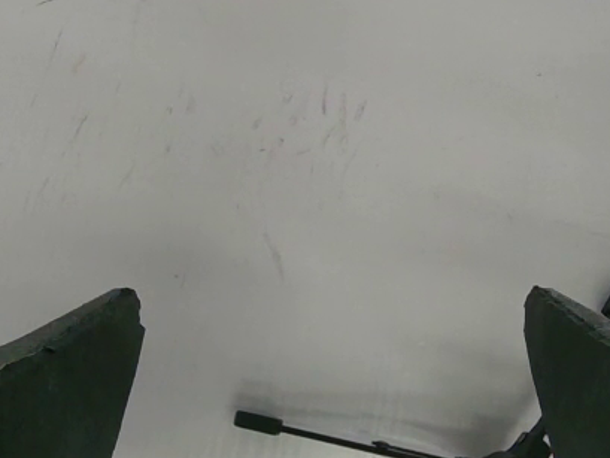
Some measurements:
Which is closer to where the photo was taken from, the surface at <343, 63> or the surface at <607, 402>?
the surface at <607, 402>
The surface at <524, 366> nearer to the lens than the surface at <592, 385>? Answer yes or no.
no
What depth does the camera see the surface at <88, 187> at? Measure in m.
0.333 metres
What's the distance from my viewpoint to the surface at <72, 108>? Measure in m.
0.343 metres
